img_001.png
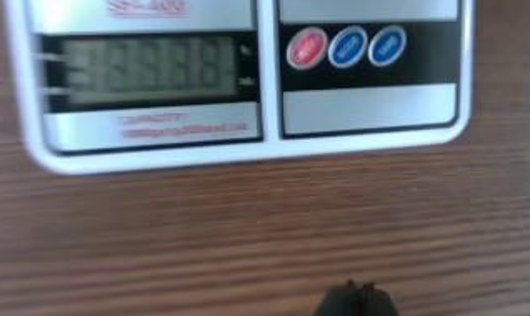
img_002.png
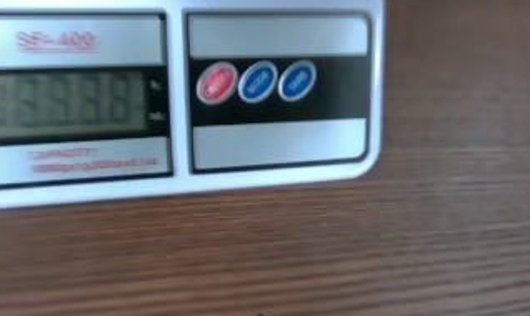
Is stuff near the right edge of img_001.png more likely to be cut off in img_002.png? no
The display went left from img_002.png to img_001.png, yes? no
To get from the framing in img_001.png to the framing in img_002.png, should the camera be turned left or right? right
